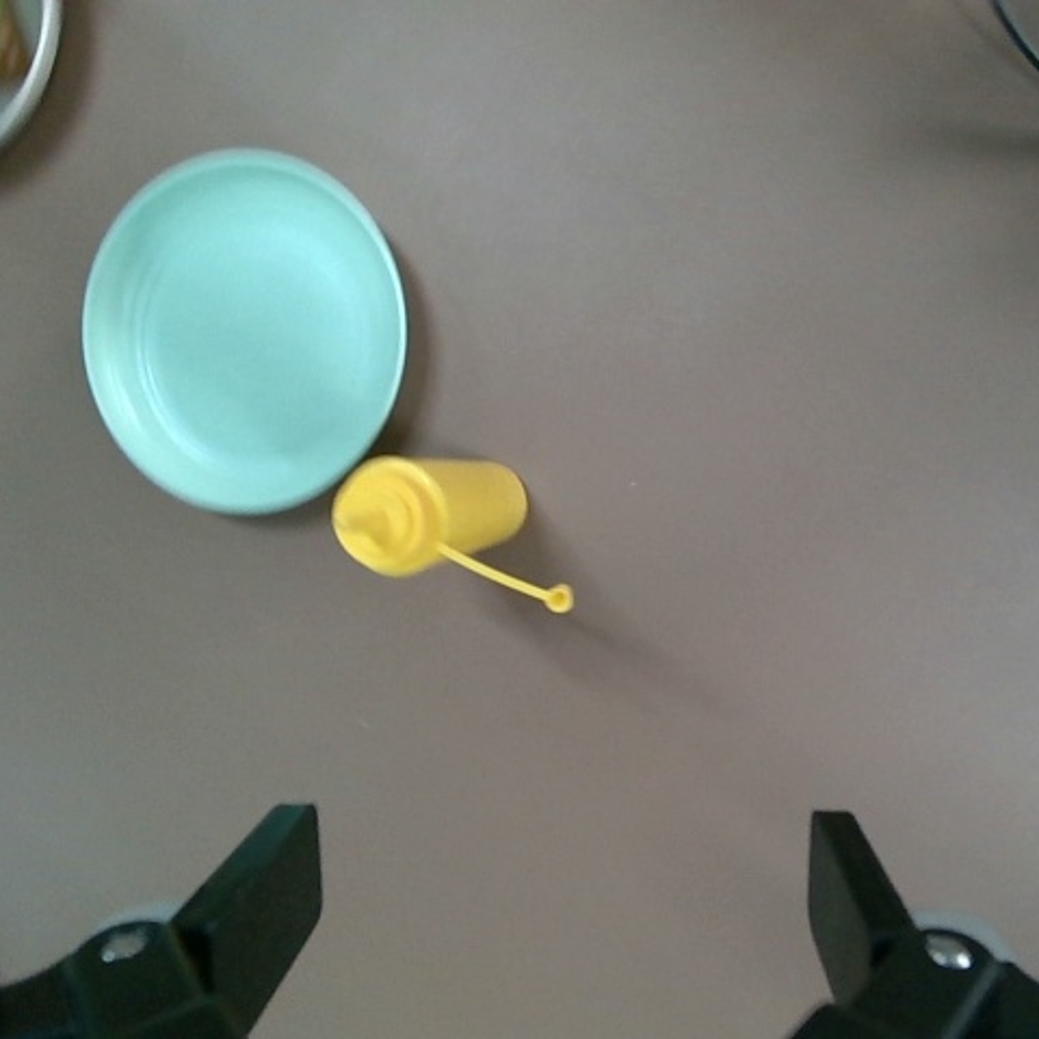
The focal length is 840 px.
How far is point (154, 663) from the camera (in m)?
0.521
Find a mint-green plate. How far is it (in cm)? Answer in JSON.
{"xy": [243, 308], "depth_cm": 49.2}
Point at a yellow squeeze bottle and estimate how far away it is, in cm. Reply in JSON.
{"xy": [408, 518], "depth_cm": 33.2}
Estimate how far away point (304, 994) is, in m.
0.520
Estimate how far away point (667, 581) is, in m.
0.468
